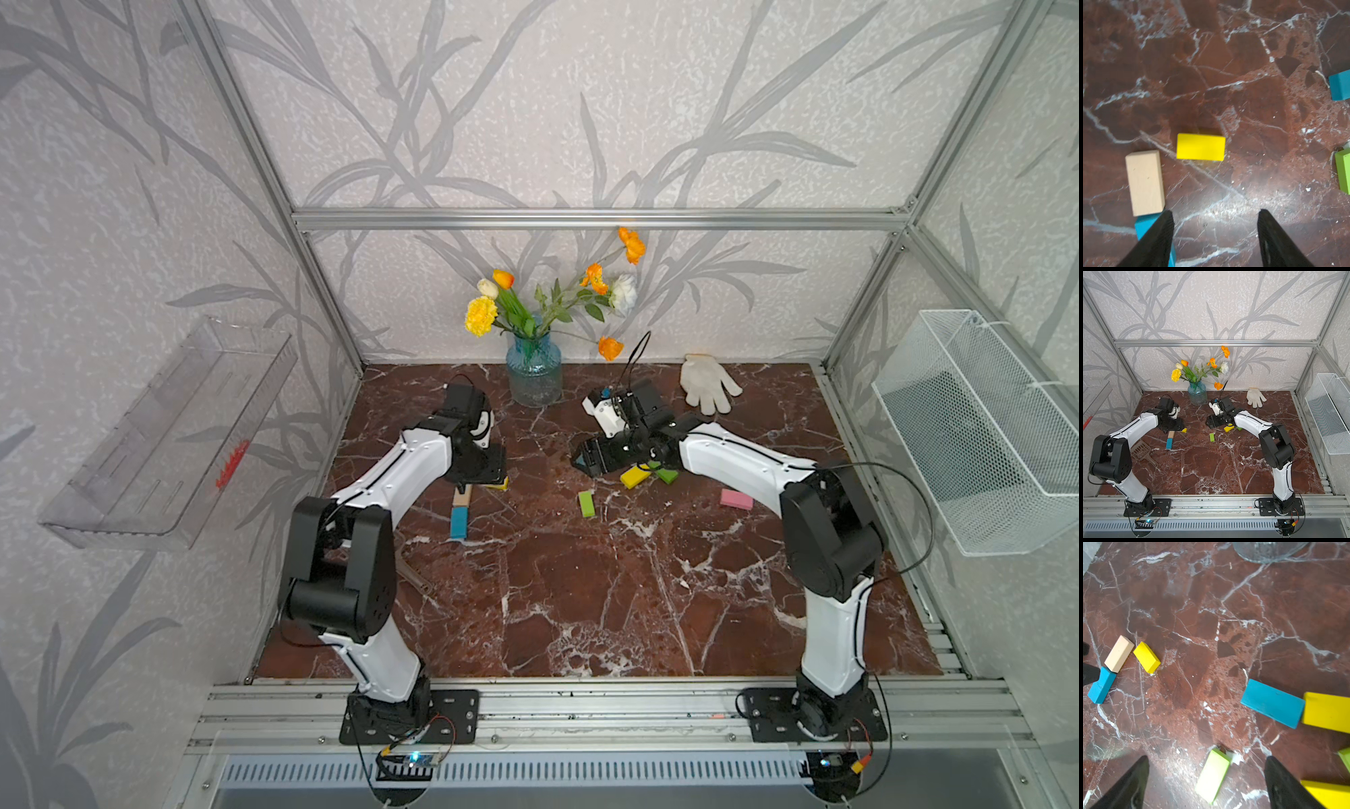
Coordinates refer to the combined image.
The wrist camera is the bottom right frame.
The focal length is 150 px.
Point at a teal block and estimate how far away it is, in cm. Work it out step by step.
Location: (1272, 702)
Edge pixels: (1267, 716), (1278, 690)
Size in pixels = √((1278 - 1267)² + (716 - 690)²) = 28 px
Physical size ≈ 3.0 cm
Distance = focal length × physical size / size in pixels = 150 × 3.0 / 28 = 16.1 cm
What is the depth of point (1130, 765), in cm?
23.5
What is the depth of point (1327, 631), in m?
0.169
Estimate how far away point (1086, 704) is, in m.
0.302
